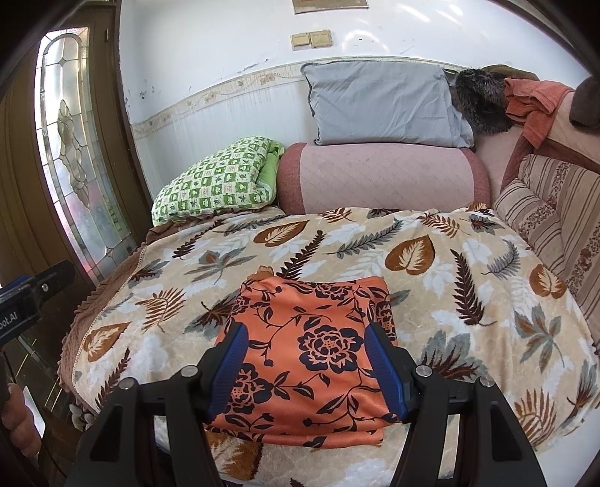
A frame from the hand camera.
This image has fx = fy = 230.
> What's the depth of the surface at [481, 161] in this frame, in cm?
Depth: 64.2 centimeters.
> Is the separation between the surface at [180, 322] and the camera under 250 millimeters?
No
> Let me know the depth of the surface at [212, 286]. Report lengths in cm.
Maybe 48.9 centimeters.
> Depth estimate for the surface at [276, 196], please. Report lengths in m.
Roughly 0.815 meters.
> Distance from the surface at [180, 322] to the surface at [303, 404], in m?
Estimated: 0.302 meters.
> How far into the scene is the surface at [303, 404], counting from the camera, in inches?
About 8.0 inches from the camera.
